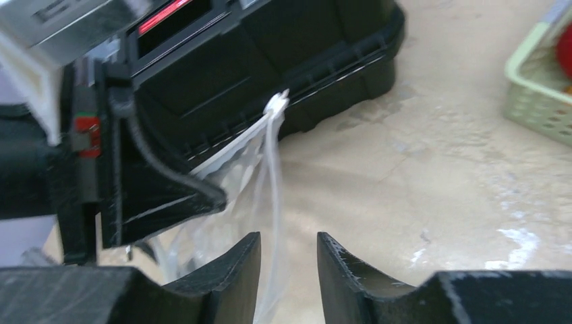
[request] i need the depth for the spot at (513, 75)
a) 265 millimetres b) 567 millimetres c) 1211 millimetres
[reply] a
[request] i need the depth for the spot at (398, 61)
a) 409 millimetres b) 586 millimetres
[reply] a
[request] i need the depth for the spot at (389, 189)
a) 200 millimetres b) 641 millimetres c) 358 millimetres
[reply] c
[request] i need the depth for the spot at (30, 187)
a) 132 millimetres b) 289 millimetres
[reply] a
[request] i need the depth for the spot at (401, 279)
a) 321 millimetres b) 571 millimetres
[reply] a
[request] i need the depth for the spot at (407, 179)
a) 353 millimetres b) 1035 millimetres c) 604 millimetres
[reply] a
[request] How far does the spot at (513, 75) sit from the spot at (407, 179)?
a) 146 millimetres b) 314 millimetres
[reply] a
